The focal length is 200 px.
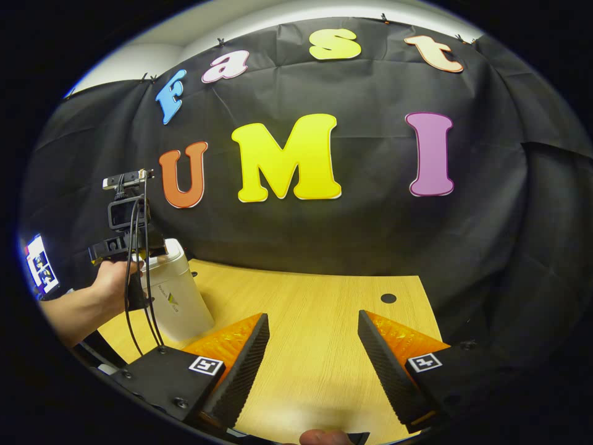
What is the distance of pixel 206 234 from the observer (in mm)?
791

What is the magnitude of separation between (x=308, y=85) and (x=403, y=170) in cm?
44.7

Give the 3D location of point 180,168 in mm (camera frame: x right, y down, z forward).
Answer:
(-511, -269, 729)

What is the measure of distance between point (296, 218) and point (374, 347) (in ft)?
1.867

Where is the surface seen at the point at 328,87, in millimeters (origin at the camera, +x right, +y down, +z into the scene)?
(91, -501, 495)

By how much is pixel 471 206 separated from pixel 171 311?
0.966 metres

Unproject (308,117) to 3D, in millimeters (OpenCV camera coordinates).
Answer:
(30, -368, 533)

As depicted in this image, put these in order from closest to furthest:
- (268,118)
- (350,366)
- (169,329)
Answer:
(350,366)
(169,329)
(268,118)

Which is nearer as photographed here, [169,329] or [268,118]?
[169,329]

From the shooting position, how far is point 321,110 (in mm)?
522

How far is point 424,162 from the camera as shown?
468 millimetres

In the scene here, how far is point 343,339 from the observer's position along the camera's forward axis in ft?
1.403

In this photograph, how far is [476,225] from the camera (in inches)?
18.03

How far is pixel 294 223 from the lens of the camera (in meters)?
0.661

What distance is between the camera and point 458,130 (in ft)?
1.285

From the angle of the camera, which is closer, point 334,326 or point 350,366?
point 350,366

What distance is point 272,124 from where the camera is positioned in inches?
22.81

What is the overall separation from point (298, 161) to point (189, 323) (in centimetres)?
63.9

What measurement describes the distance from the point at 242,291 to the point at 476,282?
0.931 meters

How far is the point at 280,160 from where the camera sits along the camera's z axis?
1.961ft

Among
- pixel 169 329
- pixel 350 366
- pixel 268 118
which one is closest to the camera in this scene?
pixel 350 366

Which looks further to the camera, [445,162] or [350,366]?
[445,162]

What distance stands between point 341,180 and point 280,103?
368mm
